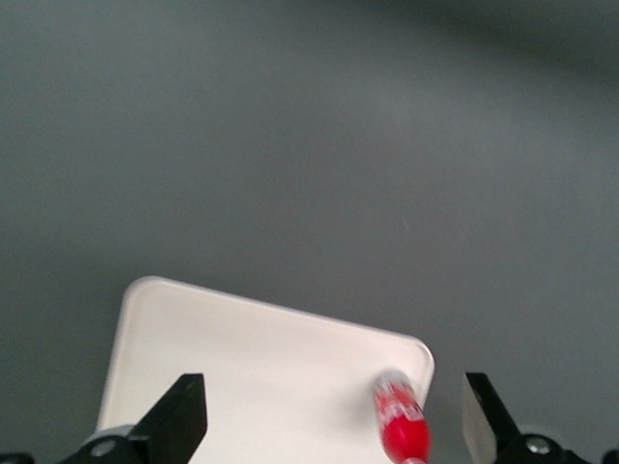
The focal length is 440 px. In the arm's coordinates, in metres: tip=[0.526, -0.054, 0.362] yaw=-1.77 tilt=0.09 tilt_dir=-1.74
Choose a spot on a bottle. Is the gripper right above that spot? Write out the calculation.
Bottle: at (403, 428)
Where the gripper would land: (324, 237)
Gap right in the image ≈ 0.074 m
Gap up in the image ≈ -0.187 m
Image right, in the arm's axes = (cos(yaw), sin(yaw)) = (cos(-1.77), sin(-1.77)) = (-0.198, -0.980)
Image up, in the arm's axes = (-sin(yaw), cos(yaw)) = (0.980, -0.198)
Move = gap right · image right + gap up · image up = 0.074 · (-0.198, -0.980) + (-0.187) · (0.980, -0.198) = (-0.198, -0.035) m
New position = tip + move = (0.526, -0.054) + (-0.198, -0.035) = (0.328, -0.089) m
Length of the move = √((-0.198)² + (-0.035)²) = 0.201 m
Lined up (within 0.02 m)? 0.201 ≥ 0.02, so no
